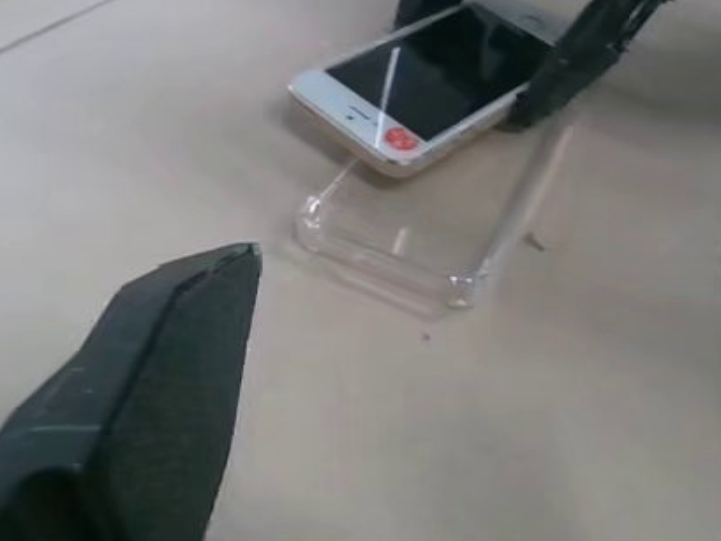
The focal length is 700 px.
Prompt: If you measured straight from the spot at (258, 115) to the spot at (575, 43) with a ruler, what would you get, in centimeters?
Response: roughly 10.4 centimeters

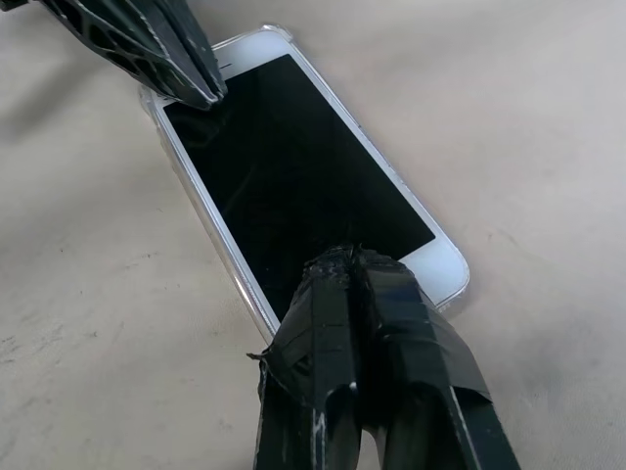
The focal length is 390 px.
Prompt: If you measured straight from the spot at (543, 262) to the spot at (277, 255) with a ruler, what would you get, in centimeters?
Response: roughly 8.3 centimeters

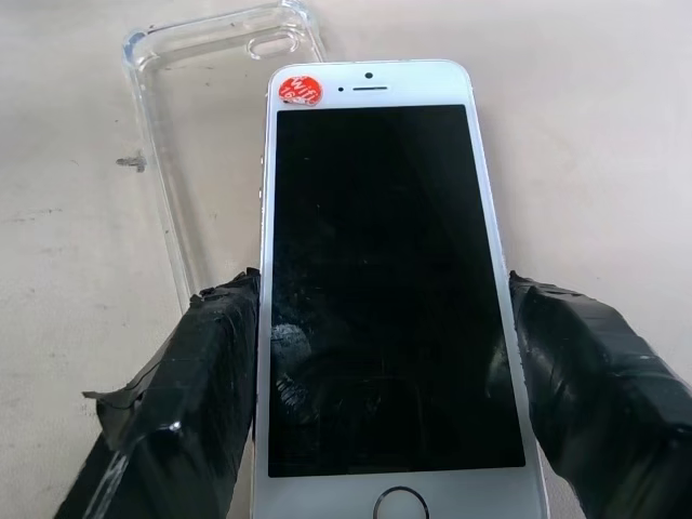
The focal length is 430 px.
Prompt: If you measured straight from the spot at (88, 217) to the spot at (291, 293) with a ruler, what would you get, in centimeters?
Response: roughly 6.6 centimeters

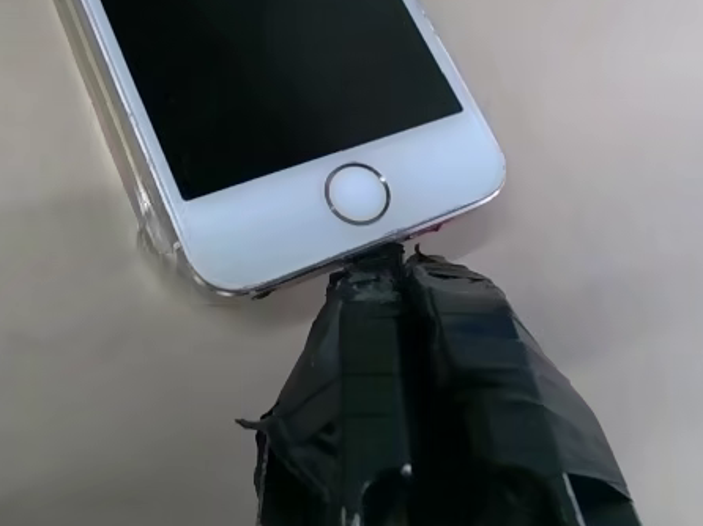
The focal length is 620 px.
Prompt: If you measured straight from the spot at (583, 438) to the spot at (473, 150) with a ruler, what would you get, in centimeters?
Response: roughly 6.3 centimeters

